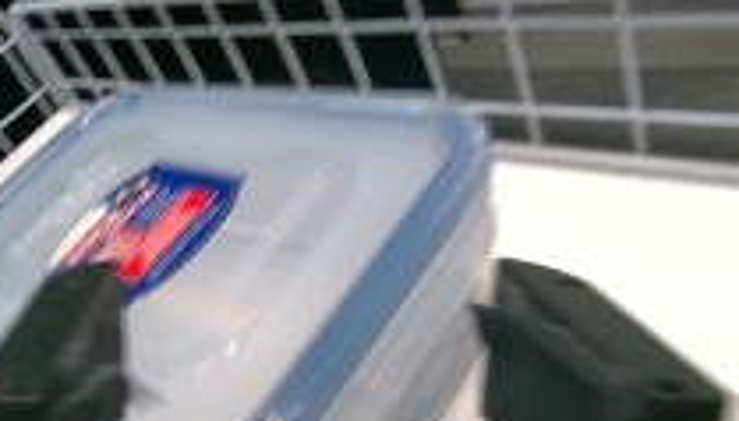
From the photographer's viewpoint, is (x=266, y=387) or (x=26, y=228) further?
(x=26, y=228)

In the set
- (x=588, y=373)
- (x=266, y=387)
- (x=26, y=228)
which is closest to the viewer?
(x=588, y=373)

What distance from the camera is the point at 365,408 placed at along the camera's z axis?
125 millimetres

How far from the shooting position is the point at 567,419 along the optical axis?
8.0cm

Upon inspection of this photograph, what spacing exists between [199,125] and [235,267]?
0.184 feet

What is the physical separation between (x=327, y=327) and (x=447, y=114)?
55mm

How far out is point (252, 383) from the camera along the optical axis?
0.118m

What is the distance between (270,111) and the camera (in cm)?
18.0

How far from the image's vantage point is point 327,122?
0.169m

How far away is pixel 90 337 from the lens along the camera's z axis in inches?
3.20

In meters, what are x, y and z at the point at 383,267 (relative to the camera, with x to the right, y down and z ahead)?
(0.002, 0.009, 0.129)

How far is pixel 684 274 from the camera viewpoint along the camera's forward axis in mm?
185

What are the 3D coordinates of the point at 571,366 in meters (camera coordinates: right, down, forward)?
(0.019, 0.015, 0.079)

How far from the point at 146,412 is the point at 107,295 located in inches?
1.36

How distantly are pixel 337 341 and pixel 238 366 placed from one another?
1.7 cm

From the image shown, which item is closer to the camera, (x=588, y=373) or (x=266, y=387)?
(x=588, y=373)

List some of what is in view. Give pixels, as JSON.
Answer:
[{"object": "white wire railing", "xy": [627, 26]}]

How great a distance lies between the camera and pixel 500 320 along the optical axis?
9.3cm
